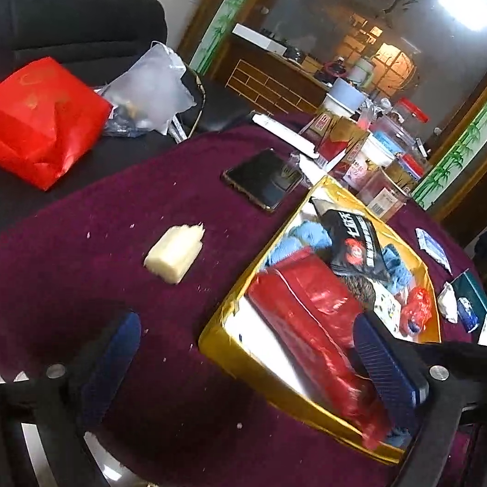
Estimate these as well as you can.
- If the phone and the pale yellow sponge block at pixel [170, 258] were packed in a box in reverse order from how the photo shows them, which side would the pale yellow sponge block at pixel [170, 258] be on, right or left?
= right
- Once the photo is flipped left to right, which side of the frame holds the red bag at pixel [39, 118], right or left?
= right
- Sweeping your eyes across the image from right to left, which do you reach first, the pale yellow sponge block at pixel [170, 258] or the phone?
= the phone
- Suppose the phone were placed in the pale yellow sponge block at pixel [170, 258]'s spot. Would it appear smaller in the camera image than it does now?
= no
